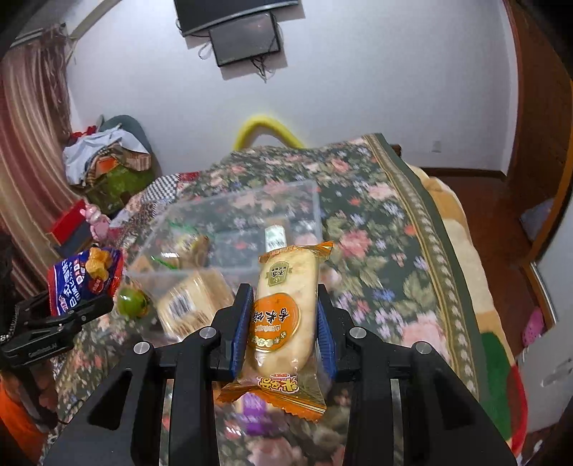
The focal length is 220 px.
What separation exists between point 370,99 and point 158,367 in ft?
5.003

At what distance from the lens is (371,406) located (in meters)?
0.043

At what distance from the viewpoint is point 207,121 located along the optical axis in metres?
1.309

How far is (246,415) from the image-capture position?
0.143 metres

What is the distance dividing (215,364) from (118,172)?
5.477 feet

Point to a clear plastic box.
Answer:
[236, 229]

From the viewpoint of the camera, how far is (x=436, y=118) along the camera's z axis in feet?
3.566

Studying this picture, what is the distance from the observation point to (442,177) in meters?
1.360

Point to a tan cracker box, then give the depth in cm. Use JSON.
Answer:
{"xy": [195, 305], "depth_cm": 17.6}

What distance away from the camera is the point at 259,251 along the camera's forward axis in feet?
1.081

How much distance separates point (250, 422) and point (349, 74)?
1515 mm

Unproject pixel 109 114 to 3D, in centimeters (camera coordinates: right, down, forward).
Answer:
(-142.9, -103.2, 121.5)

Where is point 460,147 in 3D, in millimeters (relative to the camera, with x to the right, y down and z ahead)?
(1397, -703, 1178)

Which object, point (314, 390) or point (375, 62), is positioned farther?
point (375, 62)

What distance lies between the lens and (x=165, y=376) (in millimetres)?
63

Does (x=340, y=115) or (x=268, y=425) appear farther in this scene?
(x=340, y=115)

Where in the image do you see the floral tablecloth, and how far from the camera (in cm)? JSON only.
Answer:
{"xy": [376, 229], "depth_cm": 30.1}

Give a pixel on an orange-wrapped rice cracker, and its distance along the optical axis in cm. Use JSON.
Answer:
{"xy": [286, 308], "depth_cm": 9.8}

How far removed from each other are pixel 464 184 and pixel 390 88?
0.947 metres

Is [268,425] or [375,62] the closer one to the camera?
[268,425]

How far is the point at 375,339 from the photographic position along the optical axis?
0.071 m
